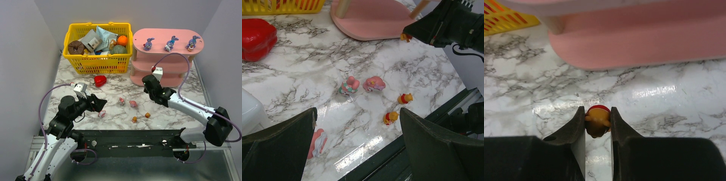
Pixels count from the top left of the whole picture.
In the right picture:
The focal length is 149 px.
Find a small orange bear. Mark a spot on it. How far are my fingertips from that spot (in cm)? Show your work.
Where the fingertips would meet: pixel (600, 110), depth ≈ 14.9 cm
Small orange bear: pixel (597, 122), depth ≈ 13.1 cm
Forward = object depth - fingertip depth = 13.1 - 14.9 = -1.8 cm
Right of the fingertips ≈ -0.1 cm
Down from the fingertips ≈ 0.8 cm
Total distance = √(forward² + right² + down²) = √((-1.8)² + (-0.1)² + 0.8²) = 2.0 cm
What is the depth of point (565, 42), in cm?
28.1
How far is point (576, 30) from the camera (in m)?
0.280
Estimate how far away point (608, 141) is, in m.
0.278
